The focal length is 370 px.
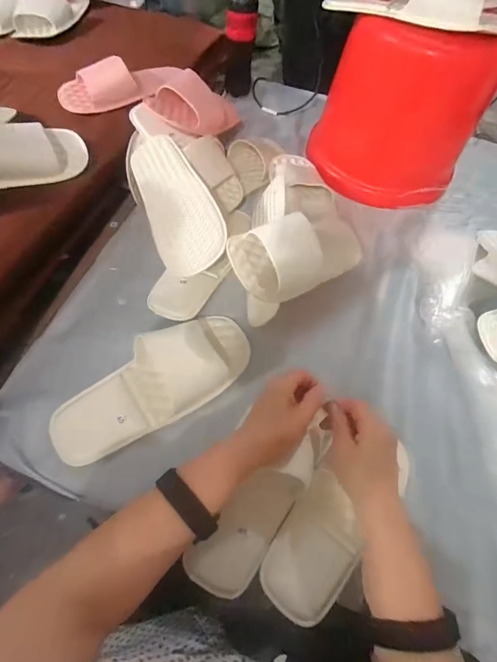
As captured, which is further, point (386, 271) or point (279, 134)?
point (279, 134)

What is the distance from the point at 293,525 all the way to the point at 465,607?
0.196 m

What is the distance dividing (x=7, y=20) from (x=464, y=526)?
1.123m

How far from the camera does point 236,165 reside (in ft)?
2.348

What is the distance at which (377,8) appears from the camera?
0.564m

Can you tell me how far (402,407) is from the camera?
0.502 meters

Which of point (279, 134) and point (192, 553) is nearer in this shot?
point (192, 553)

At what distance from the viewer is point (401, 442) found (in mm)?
477

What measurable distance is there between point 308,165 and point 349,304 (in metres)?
0.304

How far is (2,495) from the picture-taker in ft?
2.962

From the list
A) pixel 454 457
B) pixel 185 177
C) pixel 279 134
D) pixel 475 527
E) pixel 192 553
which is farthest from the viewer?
pixel 279 134

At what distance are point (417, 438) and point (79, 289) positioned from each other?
50.7 cm

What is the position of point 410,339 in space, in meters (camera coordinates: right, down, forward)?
(0.236, 0.013, 0.555)

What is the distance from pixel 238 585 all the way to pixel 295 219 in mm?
421

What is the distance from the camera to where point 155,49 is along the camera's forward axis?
2.353ft

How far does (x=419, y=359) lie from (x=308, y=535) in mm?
287

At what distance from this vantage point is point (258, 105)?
84.0 centimetres

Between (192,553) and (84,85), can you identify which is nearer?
(192,553)

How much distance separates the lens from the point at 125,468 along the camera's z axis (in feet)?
1.434

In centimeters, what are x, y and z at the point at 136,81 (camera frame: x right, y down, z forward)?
(-19.1, -42.2, 61.6)

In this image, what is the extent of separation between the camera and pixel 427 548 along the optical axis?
0.424 metres

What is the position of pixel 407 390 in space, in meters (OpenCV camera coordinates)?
(0.215, 0.081, 0.517)

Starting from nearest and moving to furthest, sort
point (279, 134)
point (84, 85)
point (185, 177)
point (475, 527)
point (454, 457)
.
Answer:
point (475, 527) < point (454, 457) < point (185, 177) < point (84, 85) < point (279, 134)
